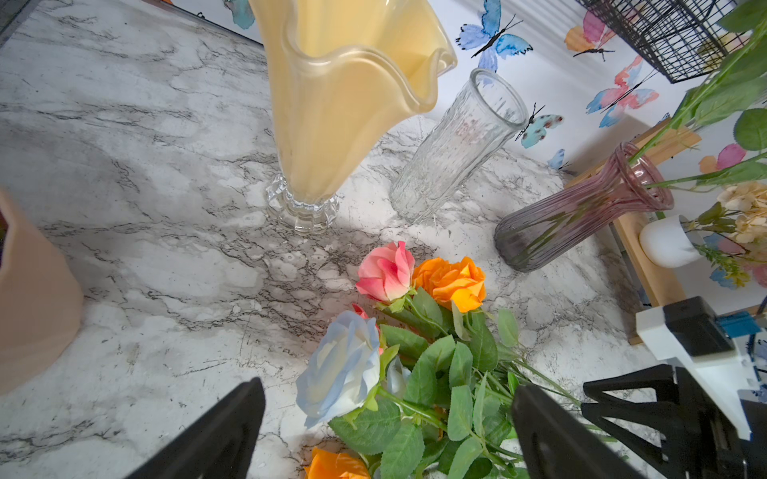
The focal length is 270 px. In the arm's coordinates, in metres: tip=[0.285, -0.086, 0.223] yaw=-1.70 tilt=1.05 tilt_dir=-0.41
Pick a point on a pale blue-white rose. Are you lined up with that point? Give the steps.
Pale blue-white rose: pixel (340, 364)
Going straight down, the gripper lands at: (317, 401)
Offset right in the picture ≈ 0.011 m
Offset up in the picture ≈ 0.021 m
Picture right, in the arm's axes = (cos(yaw), sin(yaw)) = (cos(-1.70), sin(-1.70)) = (-0.129, -0.992)
Picture up, in the arm's axes = (-sin(yaw), cos(yaw)) = (0.992, -0.129)
Move = offset right × picture right + offset up × picture up = 0.011 × (-0.129, -0.992) + 0.021 × (0.992, -0.129) = (0.019, -0.014) m
Target = tip + move = (0.285, -0.086) + (0.019, -0.014) = (0.304, -0.100) m
Length of the move = √(0.019² + (-0.014)²) = 0.024 m
Lined up (within 0.02 m)? 0.024 ≥ 0.02, so no
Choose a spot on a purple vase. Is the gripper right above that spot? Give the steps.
Purple vase: pixel (581, 208)
Going straight down, the gripper lands at: (317, 401)
Offset right in the picture ≈ 0.320 m
Offset up in the picture ≈ 0.216 m
Picture right, in the arm's axes = (cos(yaw), sin(yaw)) = (cos(-1.70), sin(-1.70)) = (-0.129, -0.992)
Picture up, in the arm's axes = (-sin(yaw), cos(yaw)) = (0.992, -0.129)
Move = offset right × picture right + offset up × picture up = 0.320 × (-0.129, -0.992) + 0.216 × (0.992, -0.129) = (0.173, -0.345) m
Target = tip + move = (0.285, -0.086) + (0.173, -0.345) = (0.458, -0.431) m
Length of the move = √(0.173² + (-0.345)²) = 0.386 m
Lined up (within 0.02 m)? 0.386 ≥ 0.02, so no
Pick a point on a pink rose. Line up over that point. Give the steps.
Pink rose: pixel (387, 272)
Going straight down, the gripper lands at: (317, 401)
Offset right in the picture ≈ 0.056 m
Offset up in the picture ≈ 0.102 m
Picture right, in the arm's axes = (cos(yaw), sin(yaw)) = (cos(-1.70), sin(-1.70)) = (-0.129, -0.992)
Picture up, in the arm's axes = (-sin(yaw), cos(yaw)) = (0.992, -0.129)
Move = offset right × picture right + offset up × picture up = 0.056 × (-0.129, -0.992) + 0.102 × (0.992, -0.129) = (0.094, -0.069) m
Target = tip + move = (0.285, -0.086) + (0.094, -0.069) = (0.379, -0.155) m
Length of the move = √(0.094² + (-0.069)²) = 0.117 m
Lined up before the move (within 0.02 m)? 0.117 ≥ 0.02, so no
